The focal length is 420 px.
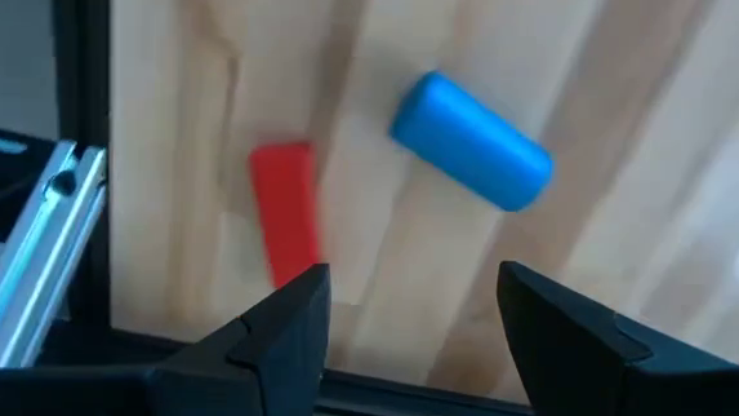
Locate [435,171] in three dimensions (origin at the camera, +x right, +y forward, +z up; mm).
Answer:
(31, 193, 17)

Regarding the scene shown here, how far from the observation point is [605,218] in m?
0.203

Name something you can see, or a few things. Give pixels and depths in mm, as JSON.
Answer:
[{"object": "blue cylinder", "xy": [472, 142], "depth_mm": 164}, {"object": "red bar", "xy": [285, 211], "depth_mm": 192}]

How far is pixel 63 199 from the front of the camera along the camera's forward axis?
18.9 cm

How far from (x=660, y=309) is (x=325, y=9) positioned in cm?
23.3

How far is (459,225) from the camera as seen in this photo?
0.205 m

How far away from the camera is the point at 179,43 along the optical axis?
6.69 inches

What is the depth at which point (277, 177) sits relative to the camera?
0.610 feet

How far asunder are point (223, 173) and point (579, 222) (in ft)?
0.570

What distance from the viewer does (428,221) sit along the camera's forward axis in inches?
8.07

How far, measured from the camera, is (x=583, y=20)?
164 mm

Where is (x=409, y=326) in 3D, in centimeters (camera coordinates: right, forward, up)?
(2.3, 23.4, -6.6)

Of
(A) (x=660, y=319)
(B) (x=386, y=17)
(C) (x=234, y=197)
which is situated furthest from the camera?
(A) (x=660, y=319)

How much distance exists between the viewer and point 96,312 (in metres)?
0.233

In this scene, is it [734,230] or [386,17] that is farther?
[734,230]

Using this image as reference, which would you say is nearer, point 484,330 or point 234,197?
point 234,197

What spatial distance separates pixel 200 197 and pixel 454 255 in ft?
0.420
